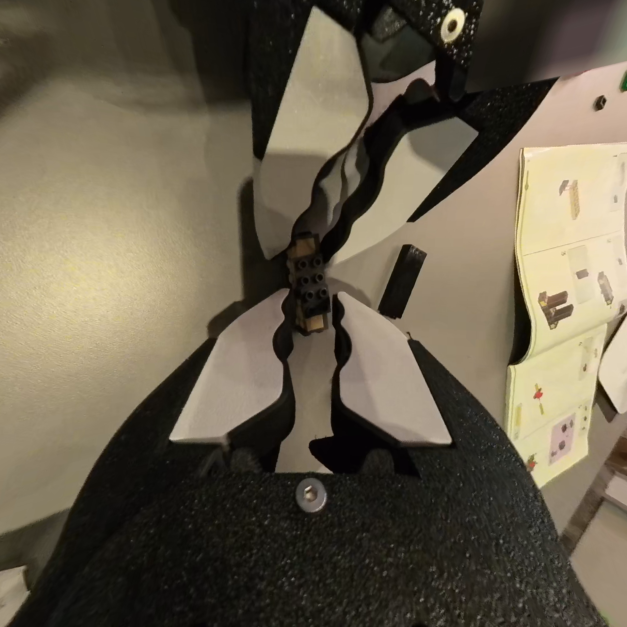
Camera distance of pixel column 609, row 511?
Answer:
Roughly 242.5 cm.
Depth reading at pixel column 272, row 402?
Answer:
Roughly 7.1 cm.
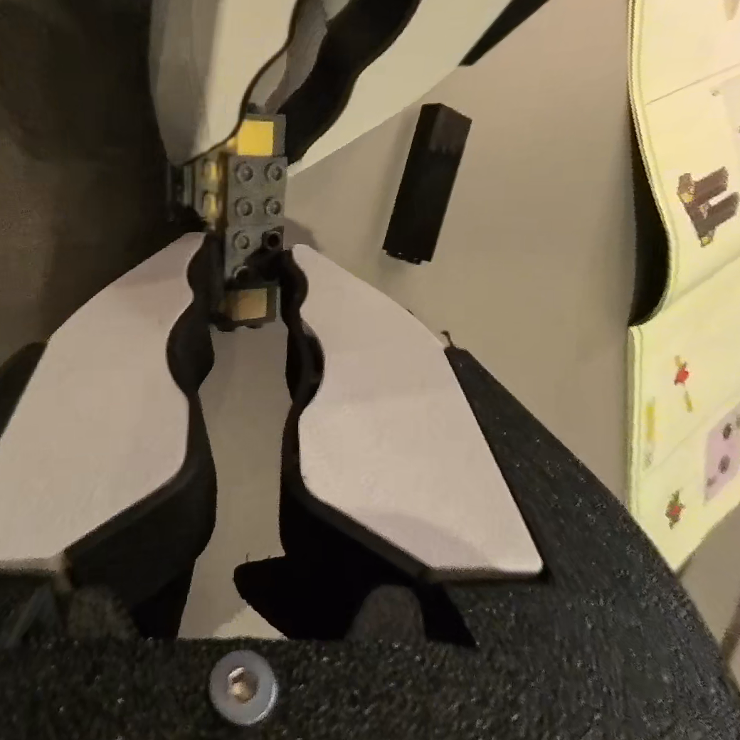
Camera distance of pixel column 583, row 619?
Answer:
Roughly 6.9 cm.
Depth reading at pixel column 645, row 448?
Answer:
Roughly 36.2 cm.
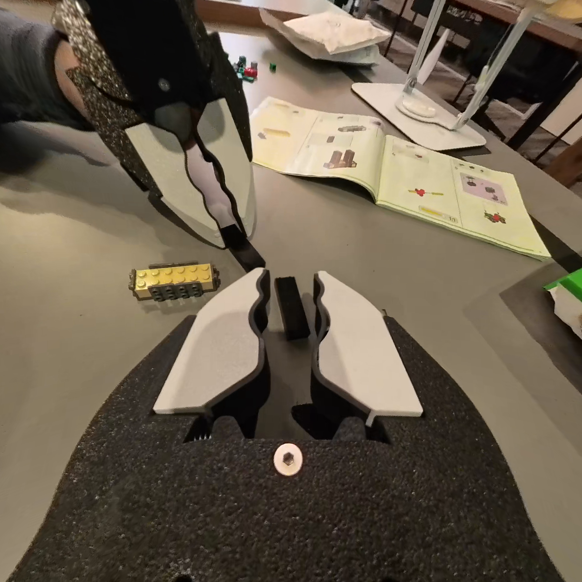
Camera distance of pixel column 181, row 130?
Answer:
Roughly 17.3 cm.
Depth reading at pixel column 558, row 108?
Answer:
Roughly 257.3 cm.
